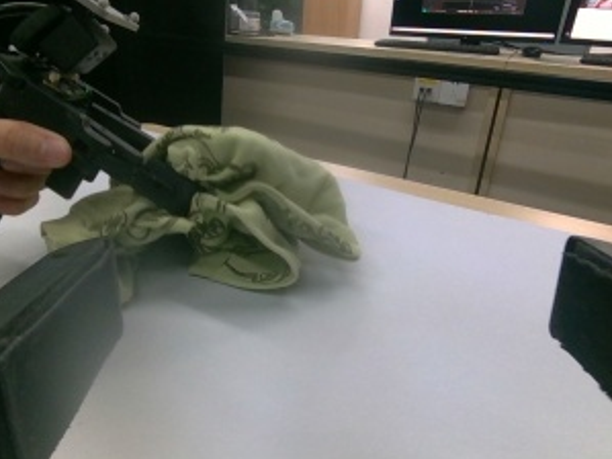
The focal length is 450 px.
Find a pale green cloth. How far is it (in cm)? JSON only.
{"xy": [269, 205], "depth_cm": 28.5}
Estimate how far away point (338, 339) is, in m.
0.256
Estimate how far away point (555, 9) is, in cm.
147.0
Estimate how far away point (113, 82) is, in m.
1.431
